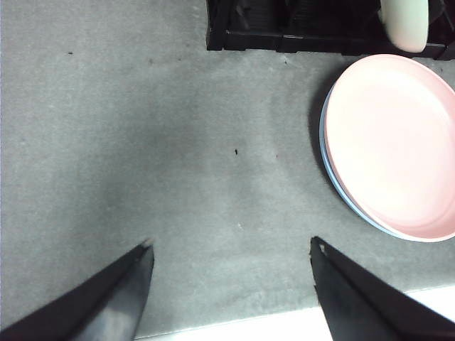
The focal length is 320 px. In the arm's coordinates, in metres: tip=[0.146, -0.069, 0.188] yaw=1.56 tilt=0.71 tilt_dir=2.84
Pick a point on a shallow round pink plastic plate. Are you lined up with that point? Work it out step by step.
Shallow round pink plastic plate: pixel (387, 122)
Going straight down, the gripper lands at: (188, 264)
Offset right in the picture ≈ 0.221 m
Offset up in the picture ≈ 0.157 m
Picture right, in the arm's axes = (cos(yaw), sin(yaw)) = (cos(1.56), sin(1.56)) = (0.011, 1.000)
Picture up, in the arm's axes = (-sin(yaw), cos(yaw)) = (-1.000, 0.011)
Move = offset right × picture right + offset up × picture up = 0.221 × (0.011, 1.000) + 0.157 × (-1.000, 0.011) = (-0.155, 0.223) m
Goal = tip + move = (0.146, -0.069) + (-0.155, 0.223) = (-0.009, 0.154) m
Distance to move = √((-0.155)² + 0.223²) = 0.272 m
Lined up (within 0.02 m)? 0.272 ≥ 0.02, so no
